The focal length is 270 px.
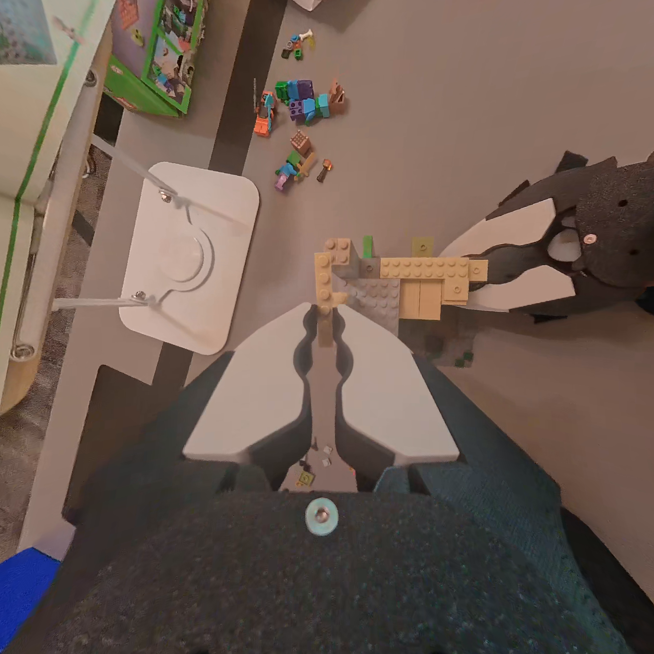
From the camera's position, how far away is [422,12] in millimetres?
291

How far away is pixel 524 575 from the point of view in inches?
1.69

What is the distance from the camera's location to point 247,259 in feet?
1.126

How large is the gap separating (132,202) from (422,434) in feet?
1.517

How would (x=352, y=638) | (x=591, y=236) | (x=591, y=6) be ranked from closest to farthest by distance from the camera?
(x=352, y=638)
(x=591, y=236)
(x=591, y=6)

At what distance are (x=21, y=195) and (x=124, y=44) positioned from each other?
21.9 cm

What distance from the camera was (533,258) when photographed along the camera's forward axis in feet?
0.908

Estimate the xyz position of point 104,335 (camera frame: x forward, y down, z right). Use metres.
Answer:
(0.391, 0.011, -0.316)

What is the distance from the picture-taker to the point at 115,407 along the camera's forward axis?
1.286 feet

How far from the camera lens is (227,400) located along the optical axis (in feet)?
0.249

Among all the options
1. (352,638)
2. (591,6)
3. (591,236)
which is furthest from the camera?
(591,6)

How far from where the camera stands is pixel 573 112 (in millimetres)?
268

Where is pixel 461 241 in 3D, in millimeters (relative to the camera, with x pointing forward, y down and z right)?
(228, -71, 112)

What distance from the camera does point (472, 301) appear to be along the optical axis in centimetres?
23.2

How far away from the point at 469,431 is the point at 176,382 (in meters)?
0.387

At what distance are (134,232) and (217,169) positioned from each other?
142mm

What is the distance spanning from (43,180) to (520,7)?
442mm

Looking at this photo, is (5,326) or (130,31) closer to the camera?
(5,326)

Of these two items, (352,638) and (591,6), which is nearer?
(352,638)

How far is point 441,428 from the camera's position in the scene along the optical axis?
0.070 m

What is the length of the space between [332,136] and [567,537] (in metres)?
0.482

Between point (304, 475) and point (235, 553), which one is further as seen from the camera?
point (304, 475)

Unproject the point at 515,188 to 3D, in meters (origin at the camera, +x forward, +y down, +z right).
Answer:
(0.280, -0.141, 0.192)
